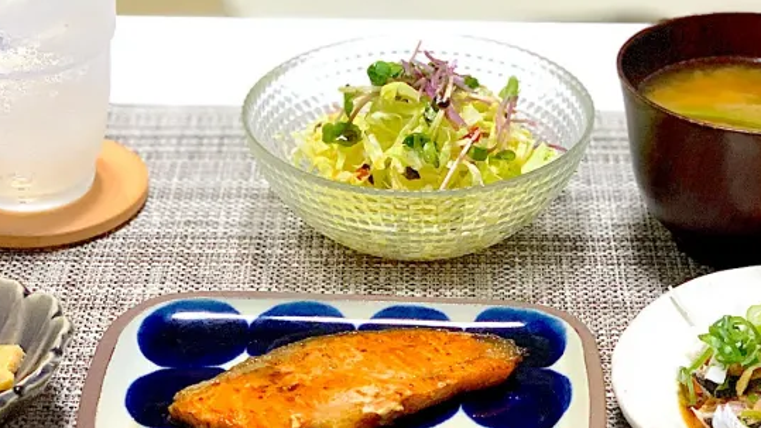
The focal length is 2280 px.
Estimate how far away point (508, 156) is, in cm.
92.3
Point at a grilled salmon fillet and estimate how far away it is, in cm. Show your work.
Location: (340, 386)
Endpoints: (177, 420), (521, 352)
Span in pixels = sqrt((521 - 177)**2 + (420 - 352)**2) = 351 px
Real span ~ 12.3 cm
Depth = focal length * real span / span in pixels = 2280 * 12.3 / 351 = 79.9 cm
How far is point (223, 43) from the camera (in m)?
1.15
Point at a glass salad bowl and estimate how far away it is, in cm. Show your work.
Location: (415, 209)
Endpoints: (249, 144), (585, 150)
Span in pixels = sqrt((585 - 249)**2 + (150 - 144)**2) = 336 px
Real span ~ 13.4 cm
Depth = focal length * real span / span in pixels = 2280 * 13.4 / 336 = 90.9 cm
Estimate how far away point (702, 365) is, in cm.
81.3
